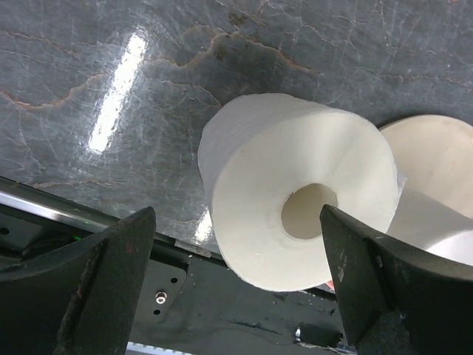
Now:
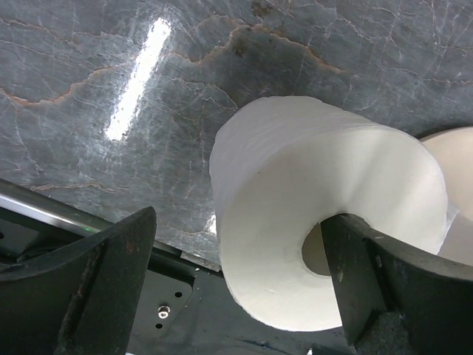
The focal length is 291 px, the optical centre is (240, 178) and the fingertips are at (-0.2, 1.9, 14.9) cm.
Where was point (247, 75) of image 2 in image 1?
[227, 76]
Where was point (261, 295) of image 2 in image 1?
[249, 258]
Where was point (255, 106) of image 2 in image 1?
[236, 102]
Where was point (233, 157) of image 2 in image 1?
[219, 145]
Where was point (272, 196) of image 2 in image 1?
[253, 172]
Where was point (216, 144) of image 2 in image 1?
[204, 137]
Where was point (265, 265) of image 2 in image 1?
[251, 231]
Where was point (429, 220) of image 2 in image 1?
[383, 187]
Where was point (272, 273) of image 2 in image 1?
[257, 238]
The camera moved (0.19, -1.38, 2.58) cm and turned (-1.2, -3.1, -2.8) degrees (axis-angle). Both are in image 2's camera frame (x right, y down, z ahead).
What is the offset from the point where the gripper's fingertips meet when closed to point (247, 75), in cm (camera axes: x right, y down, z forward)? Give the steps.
Match in image 1: (227, 76)
Lens distortion: small
With the camera's turn undone = (227, 76) rotated by (1.2, 3.1, 2.8) degrees = (248, 69)
Parallax in y = 69 − 75 = -6 px, too small to triangulate
Depth by eye ≈ 19.6 cm
Right of the camera = (x − centre x) × depth / focal length = (247 − 240) × 19.6 / 291 = 0.5 cm
Down from the camera = (y − centre y) × depth / focal length = (75 − 178) × 19.6 / 291 = -6.9 cm
Offset = (right, down, depth) − fingertips = (0.5, -6.9, 19.6) − (-0.2, 1.9, 14.9) = (0.7, -8.8, 4.7) cm
Between the fingers? no
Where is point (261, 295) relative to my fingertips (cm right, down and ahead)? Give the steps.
Match in image 1: (249, 258)
Lens distortion: small
With the camera's turn undone = (249, 258) rotated by (1.2, 3.1, 2.8) degrees = (261, 252)
Parallax in y = 252 − 295 = -43 px
Pixels from centre = 252 − 178 = 74 px
Depth = (focal length × move down − pixels from centre × move ahead) / parallax = (291 × (-1.38) − 74 × 2.58) / (-43) = (-401.58 − 190.92) / (-43) = -592.5 / (-43) = 13.8 cm
Right of the camera = (x − centre x) × depth / focal length = (261 − 240) × 13.8 / 291 = 1.0 cm
Down from the camera = (y − centre y) × depth / focal length = (295 − 178) × 13.8 / 291 = 5.5 cm
Offset = (right, down, depth) − fingertips = (1.0, 5.5, 13.8) − (-0.2, 1.9, 14.9) = (1.2, 3.6, -1.1) cm
Between the fingers? maybe
